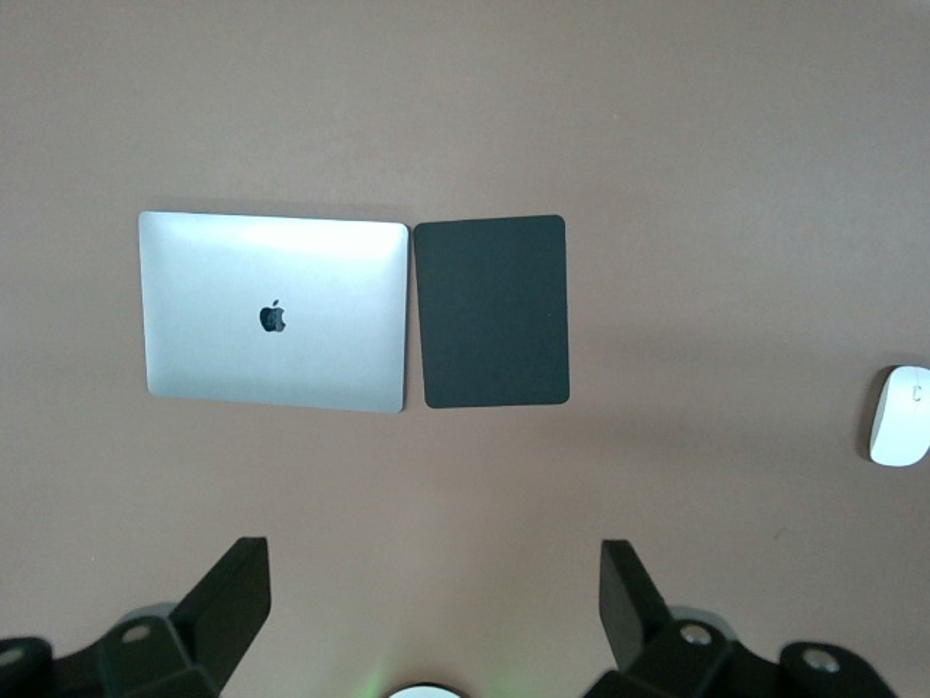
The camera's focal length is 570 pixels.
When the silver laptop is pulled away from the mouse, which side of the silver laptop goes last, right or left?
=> right
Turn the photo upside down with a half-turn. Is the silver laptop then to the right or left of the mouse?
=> right
